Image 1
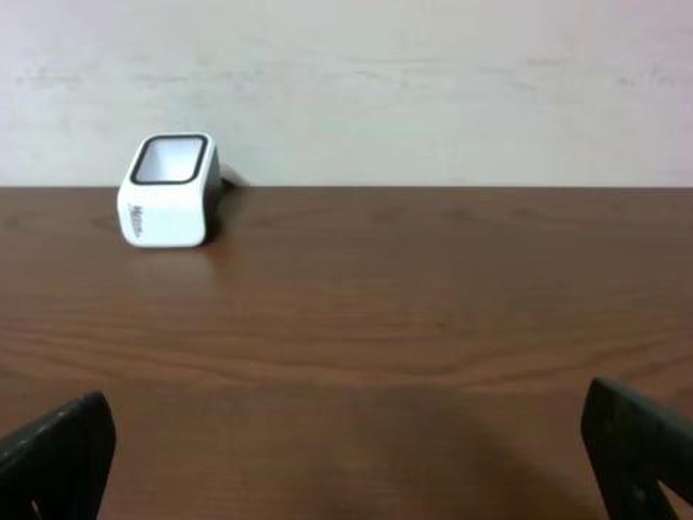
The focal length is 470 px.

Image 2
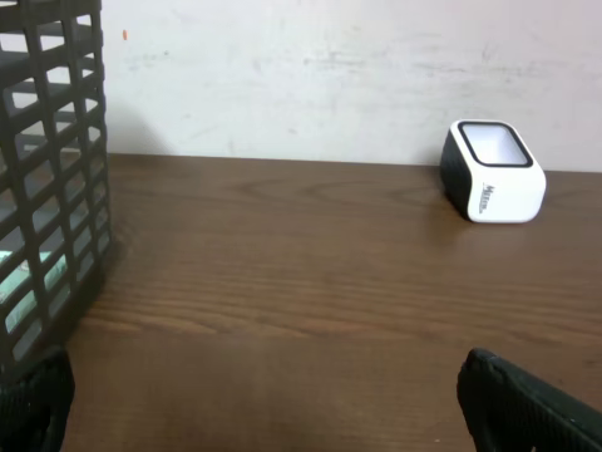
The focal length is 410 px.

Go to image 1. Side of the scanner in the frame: left.
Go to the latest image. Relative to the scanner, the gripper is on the left.
